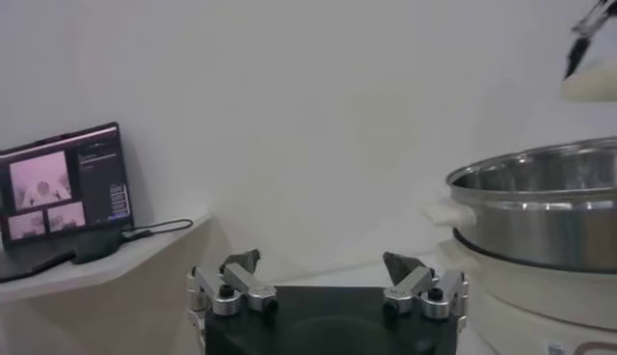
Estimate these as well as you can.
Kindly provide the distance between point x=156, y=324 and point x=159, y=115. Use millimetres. Estimated: 534 millimetres.
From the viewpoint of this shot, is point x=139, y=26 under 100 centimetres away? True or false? True.
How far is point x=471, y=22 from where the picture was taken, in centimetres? About 66.7 centimetres from the camera.
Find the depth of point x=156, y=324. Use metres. Approximately 0.816 metres.
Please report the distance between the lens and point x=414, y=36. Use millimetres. Point x=414, y=36 sits about 684 millimetres away.
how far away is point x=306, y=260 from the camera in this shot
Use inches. That's 30.0 inches.
